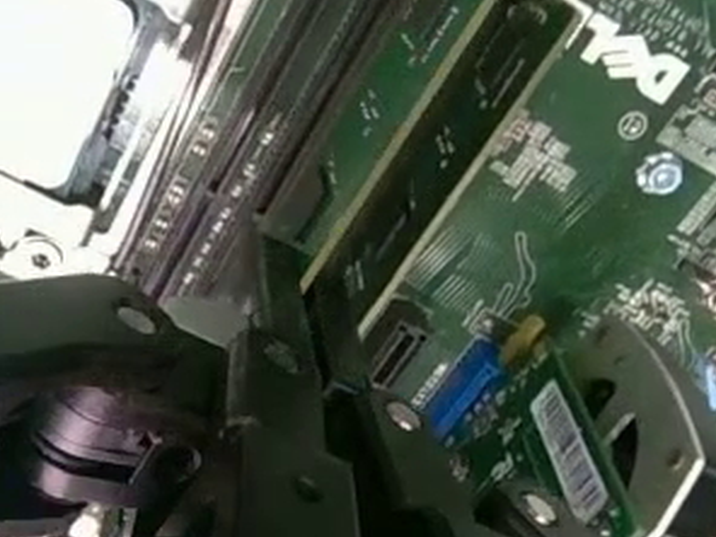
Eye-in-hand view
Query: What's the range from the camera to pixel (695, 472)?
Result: approx. 14.2 cm
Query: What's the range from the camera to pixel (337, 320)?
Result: approx. 15.3 cm
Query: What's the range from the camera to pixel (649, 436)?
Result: approx. 15.3 cm
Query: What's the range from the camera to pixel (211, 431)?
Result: approx. 11.5 cm
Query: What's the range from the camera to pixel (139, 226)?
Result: approx. 18.9 cm
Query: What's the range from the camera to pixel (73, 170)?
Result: approx. 17.9 cm
